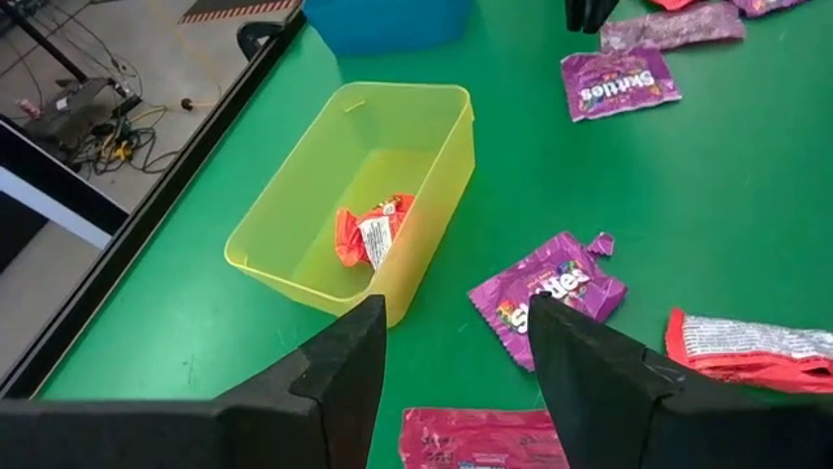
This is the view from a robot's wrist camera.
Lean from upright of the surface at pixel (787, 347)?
66°
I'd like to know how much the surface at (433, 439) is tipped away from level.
5°
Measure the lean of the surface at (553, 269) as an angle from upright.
81°
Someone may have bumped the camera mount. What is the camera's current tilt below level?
51°
